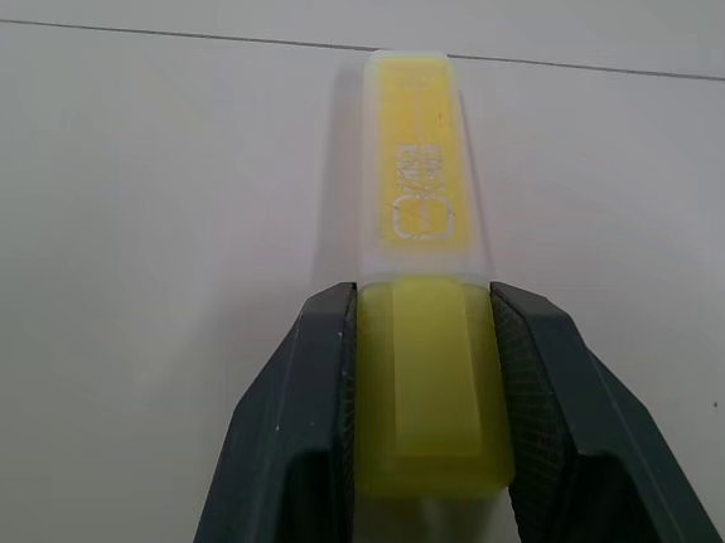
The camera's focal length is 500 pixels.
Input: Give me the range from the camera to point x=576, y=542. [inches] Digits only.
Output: 2.5
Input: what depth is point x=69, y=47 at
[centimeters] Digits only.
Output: 15.8
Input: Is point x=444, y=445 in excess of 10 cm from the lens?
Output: No.
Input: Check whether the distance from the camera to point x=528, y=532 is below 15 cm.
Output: Yes.
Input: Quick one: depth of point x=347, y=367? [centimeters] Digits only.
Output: 7.0
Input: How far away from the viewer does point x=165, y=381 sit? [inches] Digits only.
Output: 3.8
